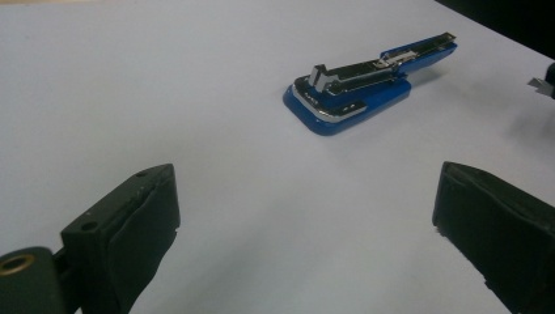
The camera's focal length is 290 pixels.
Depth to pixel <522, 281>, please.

6.4 cm

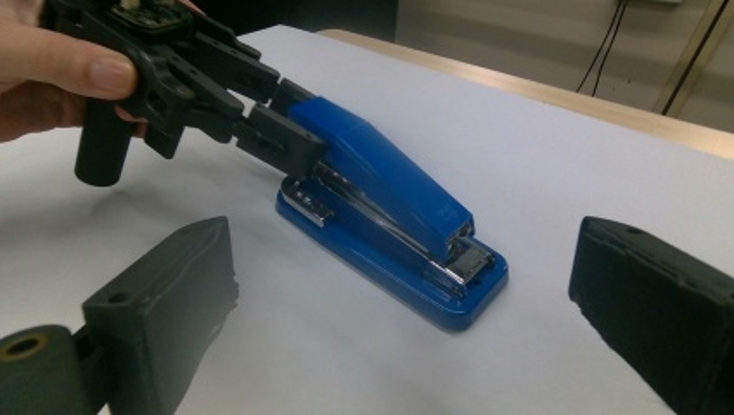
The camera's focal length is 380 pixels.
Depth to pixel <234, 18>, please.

83.9 cm

